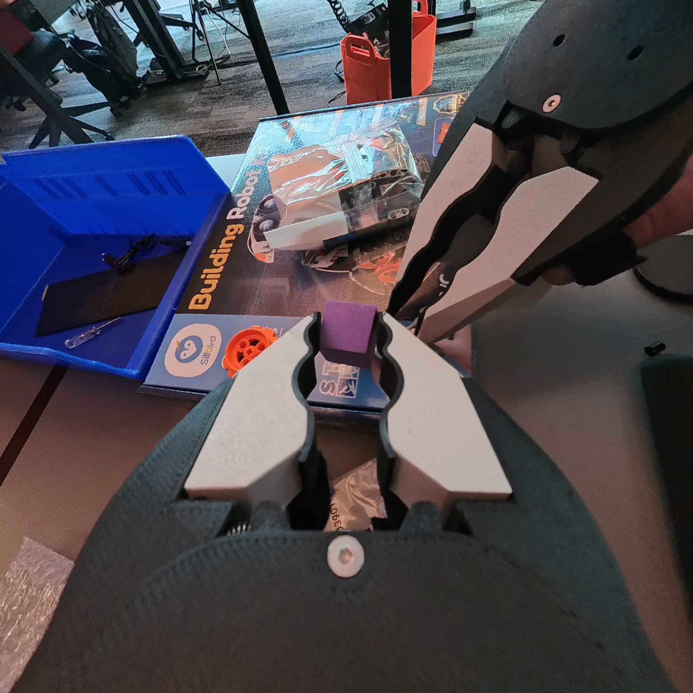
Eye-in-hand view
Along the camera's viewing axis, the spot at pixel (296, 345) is 10.9 centimeters out.
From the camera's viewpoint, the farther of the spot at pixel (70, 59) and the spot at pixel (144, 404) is the spot at pixel (70, 59).
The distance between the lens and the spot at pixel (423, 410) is 8.2 centimeters.
